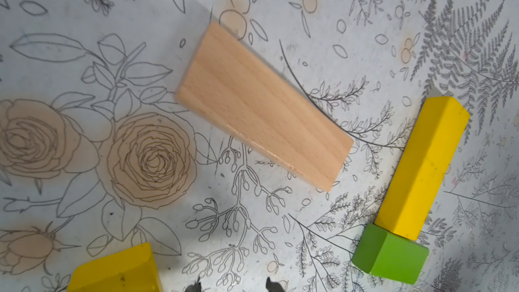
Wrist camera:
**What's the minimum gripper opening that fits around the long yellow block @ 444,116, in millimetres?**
To fit around the long yellow block @ 444,116, the fingers should spread 32 mm.

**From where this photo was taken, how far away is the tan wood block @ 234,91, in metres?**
The z-distance from the camera to the tan wood block @ 234,91 is 0.086 m.

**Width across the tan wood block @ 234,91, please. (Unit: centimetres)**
To fit around the tan wood block @ 234,91, the fingers should spread 3.0 cm.

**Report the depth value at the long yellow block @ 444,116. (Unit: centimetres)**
From where the picture was taken, the long yellow block @ 444,116 is about 14.1 cm away.

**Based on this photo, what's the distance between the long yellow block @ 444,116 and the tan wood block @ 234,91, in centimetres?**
The distance from the long yellow block @ 444,116 to the tan wood block @ 234,91 is 14.8 cm.

